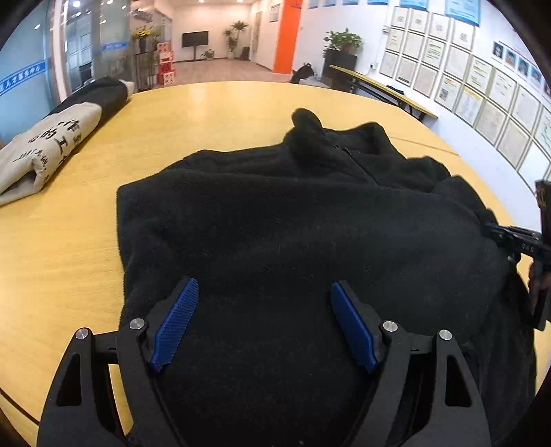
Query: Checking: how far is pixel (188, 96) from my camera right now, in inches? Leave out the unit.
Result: 16.9
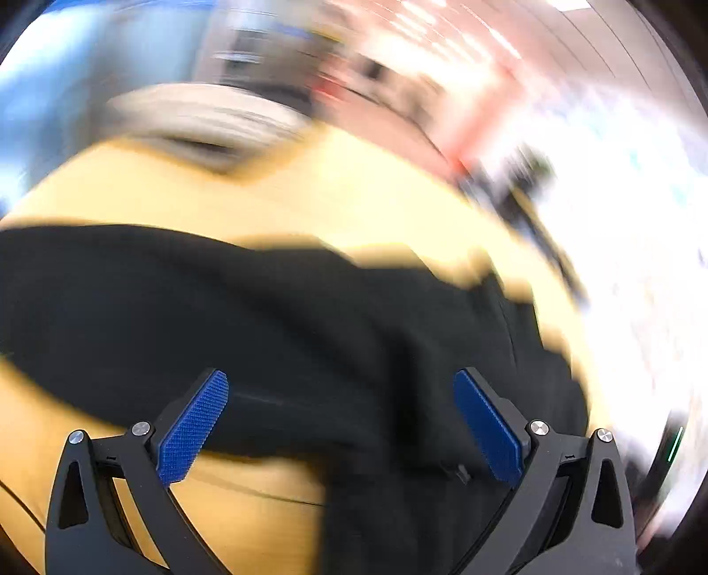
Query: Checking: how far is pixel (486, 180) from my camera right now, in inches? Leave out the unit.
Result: 123.9
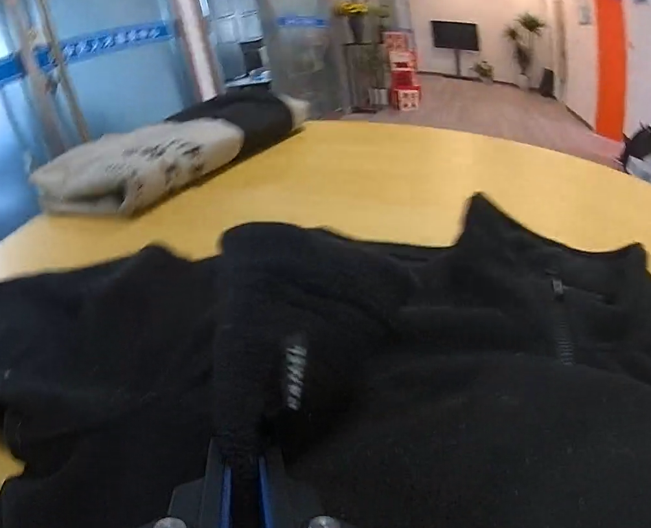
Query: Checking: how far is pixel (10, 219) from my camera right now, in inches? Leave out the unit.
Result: 46.1
